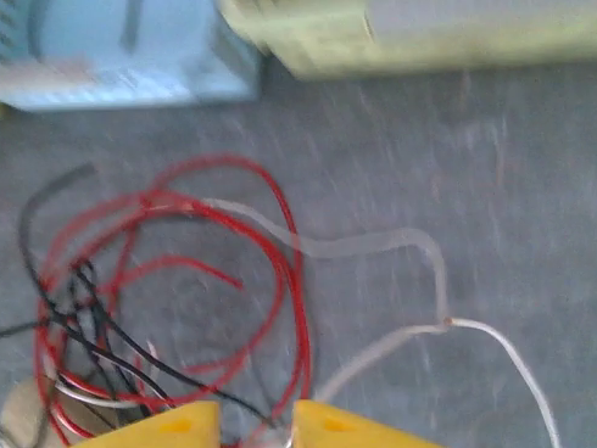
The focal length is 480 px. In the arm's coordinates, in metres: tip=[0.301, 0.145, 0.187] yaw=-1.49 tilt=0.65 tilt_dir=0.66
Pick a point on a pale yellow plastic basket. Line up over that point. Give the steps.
Pale yellow plastic basket: at (334, 16)
Spot straight below the gripper: (383, 333)
Gap right in the image ≈ -0.005 m
Gap up in the image ≈ 0.134 m
Image right, in the arm's axes = (cos(yaw), sin(yaw)) = (cos(-1.49), sin(-1.49)) = (0.081, -0.997)
Image up, in the arm's axes = (-sin(yaw), cos(yaw)) = (0.997, 0.081)
Move = gap right · image right + gap up · image up = -0.005 · (0.081, -0.997) + 0.134 · (0.997, 0.081) = (0.133, 0.016) m
Target = tip + move = (0.301, 0.145) + (0.133, 0.016) = (0.434, 0.161) m
Length of the move = √(0.133² + 0.016²) = 0.134 m
Lined up to begin with (within 0.02 m)? 0.134 ≥ 0.02, so no
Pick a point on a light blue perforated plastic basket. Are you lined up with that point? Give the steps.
Light blue perforated plastic basket: at (28, 32)
Spot straight below the gripper: (383, 333)
Gap right in the image ≈ -0.254 m
Gap up in the image ≈ 0.214 m
Image right, in the arm's axes = (cos(yaw), sin(yaw)) = (cos(-1.49), sin(-1.49)) = (0.081, -0.997)
Image up, in the arm's axes = (-sin(yaw), cos(yaw)) = (0.997, 0.081)
Move = gap right · image right + gap up · image up = -0.254 · (0.081, -0.997) + 0.214 · (0.997, 0.081) = (0.193, 0.271) m
Target = tip + move = (0.301, 0.145) + (0.193, 0.271) = (0.494, 0.416) m
Length of the move = √(0.193² + 0.271²) = 0.333 m
Lined up (within 0.02 m)? 0.333 ≥ 0.02, so no
